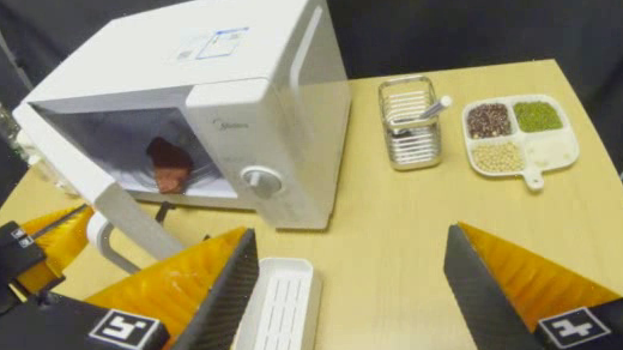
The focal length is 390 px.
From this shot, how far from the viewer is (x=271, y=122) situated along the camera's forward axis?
0.340 meters

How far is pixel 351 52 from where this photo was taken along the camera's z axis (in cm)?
77.2

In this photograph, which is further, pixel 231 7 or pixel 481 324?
pixel 231 7

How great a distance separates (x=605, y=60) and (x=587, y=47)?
0.229 ft

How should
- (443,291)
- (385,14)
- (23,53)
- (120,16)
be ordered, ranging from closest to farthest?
(443,291), (385,14), (120,16), (23,53)

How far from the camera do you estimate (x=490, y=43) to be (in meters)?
0.687

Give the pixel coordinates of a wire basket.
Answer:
[411,124]

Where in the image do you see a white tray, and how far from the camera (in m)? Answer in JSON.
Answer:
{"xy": [279, 315], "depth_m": 0.414}

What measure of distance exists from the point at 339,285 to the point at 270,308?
85mm

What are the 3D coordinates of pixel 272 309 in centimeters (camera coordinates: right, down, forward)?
(-4.6, 18.0, 42.2)

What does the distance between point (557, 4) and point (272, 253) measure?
0.730 metres

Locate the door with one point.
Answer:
[106,189]

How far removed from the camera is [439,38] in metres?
0.706

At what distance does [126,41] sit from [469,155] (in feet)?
1.753

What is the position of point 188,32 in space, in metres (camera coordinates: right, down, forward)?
(-0.164, -0.200, 0.450)

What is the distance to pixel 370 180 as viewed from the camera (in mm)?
533

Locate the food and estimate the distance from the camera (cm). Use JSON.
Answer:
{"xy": [169, 162], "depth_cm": 57.4}

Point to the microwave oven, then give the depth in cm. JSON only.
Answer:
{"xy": [237, 124], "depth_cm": 34.4}

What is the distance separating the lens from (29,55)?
929 mm

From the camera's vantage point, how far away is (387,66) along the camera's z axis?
0.783 m

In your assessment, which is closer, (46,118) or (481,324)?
(481,324)

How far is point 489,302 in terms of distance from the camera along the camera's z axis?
0.101 meters
